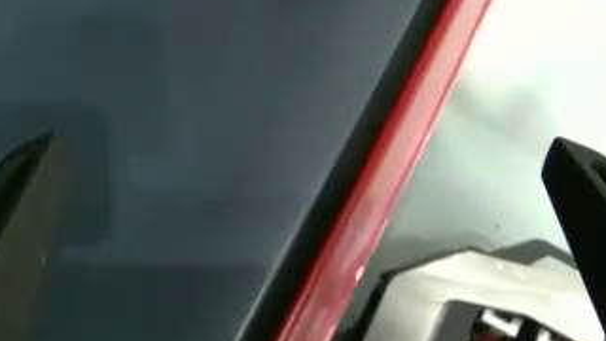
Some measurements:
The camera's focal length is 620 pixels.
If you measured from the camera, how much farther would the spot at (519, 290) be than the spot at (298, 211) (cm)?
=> ~70.9 centimeters.
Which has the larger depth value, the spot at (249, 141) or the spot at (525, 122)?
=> The spot at (525, 122).
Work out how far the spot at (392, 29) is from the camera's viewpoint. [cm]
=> ~22.9 centimeters.
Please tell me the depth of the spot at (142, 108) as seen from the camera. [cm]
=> ~20.8 centimeters.
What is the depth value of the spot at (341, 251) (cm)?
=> ~21.0 centimeters.
